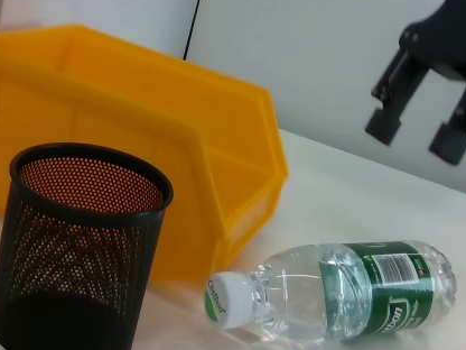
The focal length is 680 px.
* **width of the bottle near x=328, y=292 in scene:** 5.6 cm
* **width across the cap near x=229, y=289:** 2.9 cm
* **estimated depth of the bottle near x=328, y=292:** 41.3 cm
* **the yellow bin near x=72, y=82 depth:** 43.0 cm
